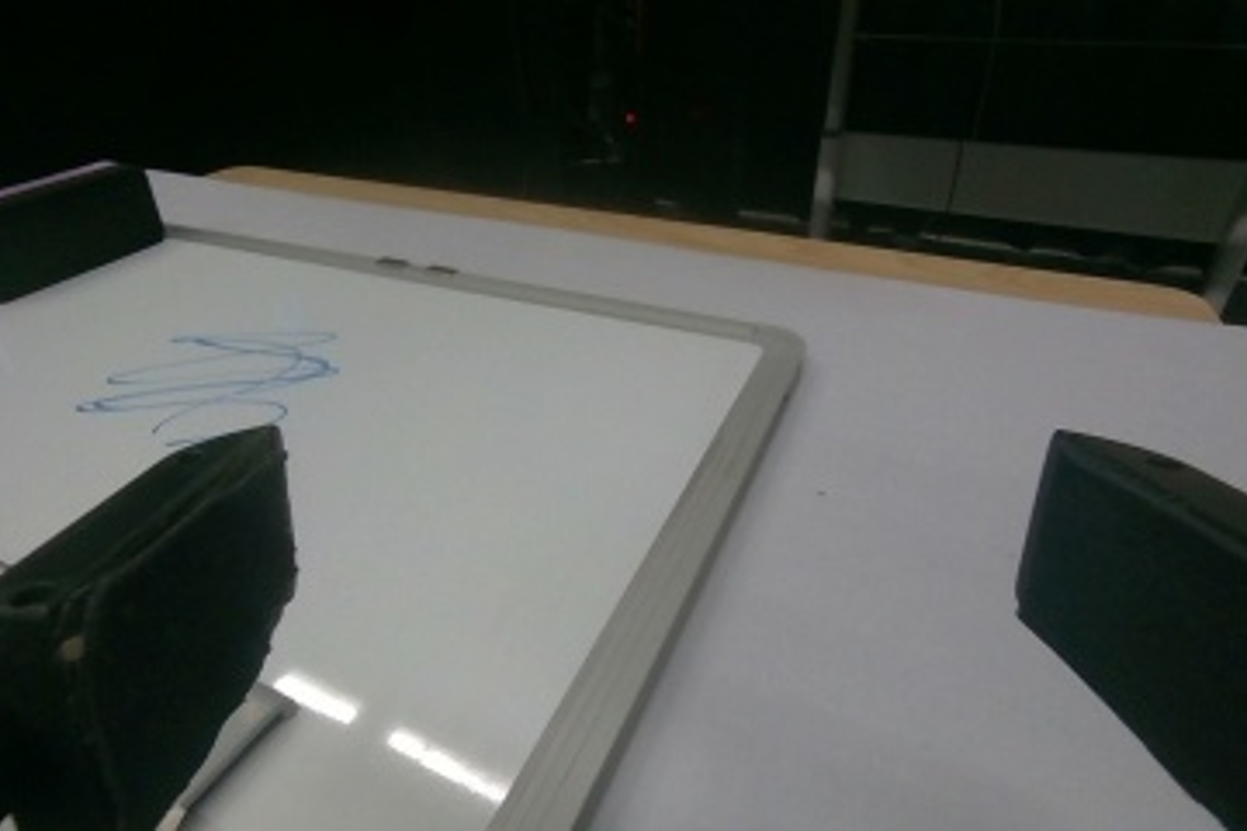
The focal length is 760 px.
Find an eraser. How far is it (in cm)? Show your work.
Pixel: (53, 223)
Edge pixels: (37, 182), (69, 277)
Span in the image = sqrt((69 - 37)**2 + (277 - 182)**2) = 100 px
Actual span ~ 5.3 cm
Distance = focal length * actual span / span in the image = 760 * 5.3 / 100 = 40.3 cm
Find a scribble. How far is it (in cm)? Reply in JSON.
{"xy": [216, 375], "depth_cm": 33.4}
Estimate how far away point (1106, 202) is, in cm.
155.5
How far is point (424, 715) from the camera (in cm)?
18.9
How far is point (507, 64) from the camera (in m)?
1.53
